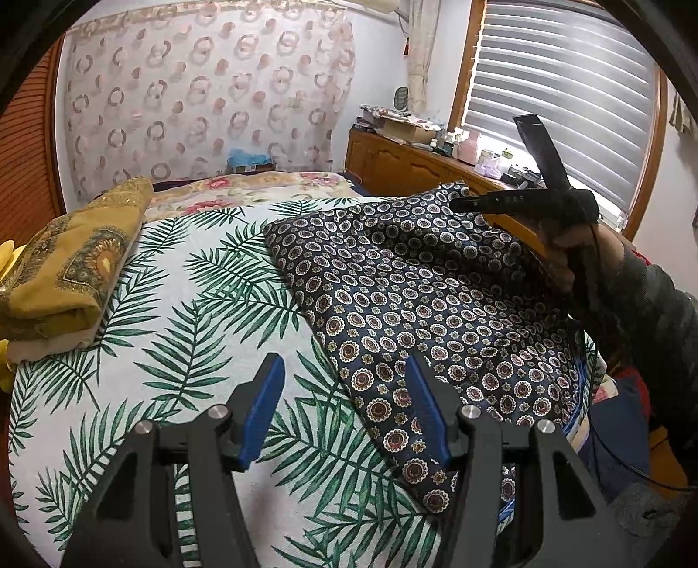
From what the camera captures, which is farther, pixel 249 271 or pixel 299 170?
pixel 299 170

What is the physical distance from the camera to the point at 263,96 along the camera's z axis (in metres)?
1.50

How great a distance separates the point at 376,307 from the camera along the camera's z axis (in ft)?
0.75

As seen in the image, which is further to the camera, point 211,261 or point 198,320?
point 211,261

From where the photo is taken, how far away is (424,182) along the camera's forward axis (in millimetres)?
1522

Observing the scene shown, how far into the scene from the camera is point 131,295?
20.7 centimetres

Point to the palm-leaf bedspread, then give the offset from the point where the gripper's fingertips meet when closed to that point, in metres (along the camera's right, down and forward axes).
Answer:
[183, 315], offset (-0.142, -0.013, 0.074)

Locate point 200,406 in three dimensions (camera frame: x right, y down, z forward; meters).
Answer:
(-0.097, 0.078, 0.148)

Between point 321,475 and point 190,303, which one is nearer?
point 321,475

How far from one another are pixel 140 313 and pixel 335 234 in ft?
0.73

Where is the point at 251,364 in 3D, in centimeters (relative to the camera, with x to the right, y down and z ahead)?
(-6.9, 5.4, 18.3)

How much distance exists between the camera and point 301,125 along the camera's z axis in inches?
69.31

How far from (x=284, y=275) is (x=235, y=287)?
5.1cm

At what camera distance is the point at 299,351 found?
0.20 m

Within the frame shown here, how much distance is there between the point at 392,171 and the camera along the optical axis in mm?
1730

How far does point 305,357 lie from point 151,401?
0.12 meters

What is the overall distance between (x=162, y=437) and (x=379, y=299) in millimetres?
201

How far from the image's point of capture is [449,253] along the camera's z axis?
286 mm
